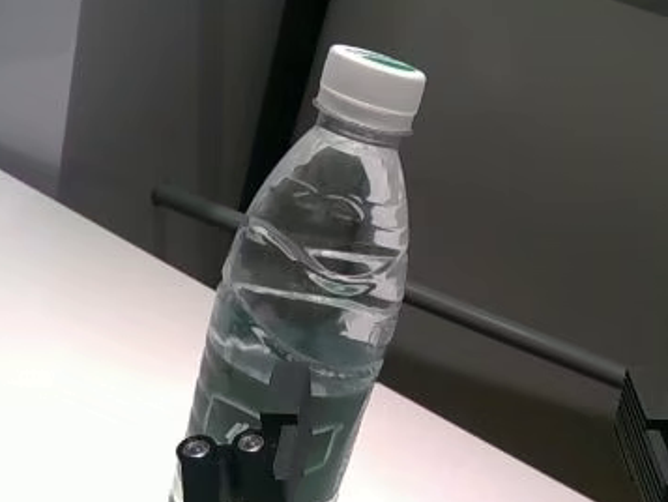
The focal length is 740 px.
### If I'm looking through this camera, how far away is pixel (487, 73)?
824 millimeters

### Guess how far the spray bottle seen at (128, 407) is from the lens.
I can't spot any spray bottle.

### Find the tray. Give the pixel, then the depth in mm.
I can't tell, because I don't see any tray.

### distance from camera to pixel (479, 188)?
860 millimeters

